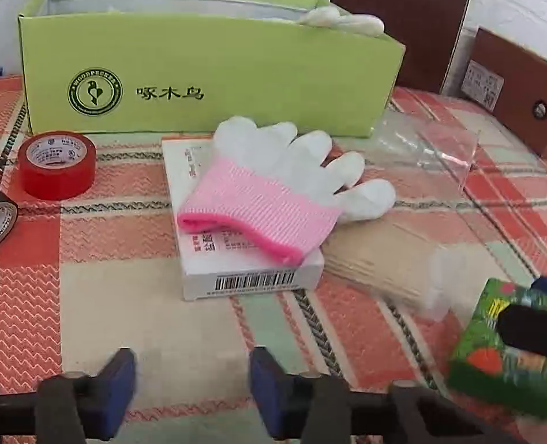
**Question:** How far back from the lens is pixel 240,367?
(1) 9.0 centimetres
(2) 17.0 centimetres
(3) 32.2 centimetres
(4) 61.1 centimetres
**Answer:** (2) 17.0 centimetres

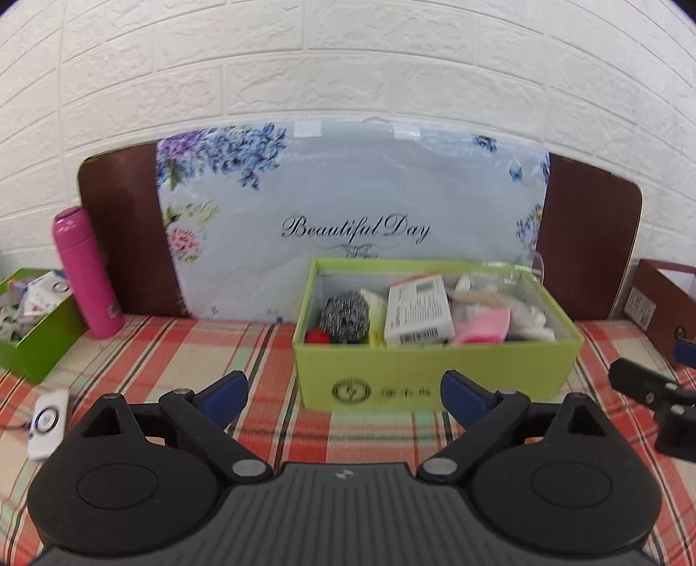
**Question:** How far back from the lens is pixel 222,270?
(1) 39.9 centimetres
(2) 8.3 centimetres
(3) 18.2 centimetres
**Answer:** (1) 39.9 centimetres

